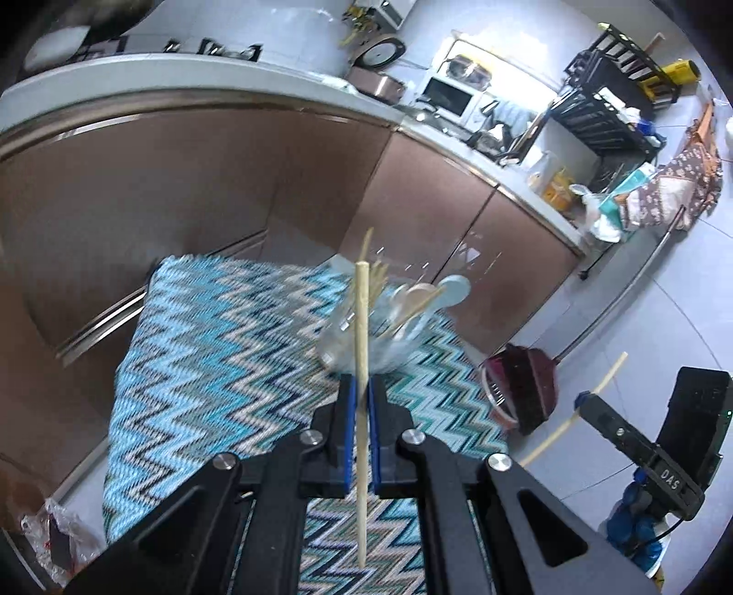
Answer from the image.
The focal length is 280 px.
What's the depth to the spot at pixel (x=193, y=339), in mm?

It's about 339 millimetres away.

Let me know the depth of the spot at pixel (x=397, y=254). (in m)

1.21 metres from the camera.

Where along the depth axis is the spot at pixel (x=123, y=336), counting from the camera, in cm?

Looks like 37 centimetres.

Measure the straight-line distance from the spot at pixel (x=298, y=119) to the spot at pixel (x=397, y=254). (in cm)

roughly 81 centimetres

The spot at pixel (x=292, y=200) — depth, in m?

I'd estimate 0.69 metres.

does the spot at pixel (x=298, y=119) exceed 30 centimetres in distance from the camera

Yes

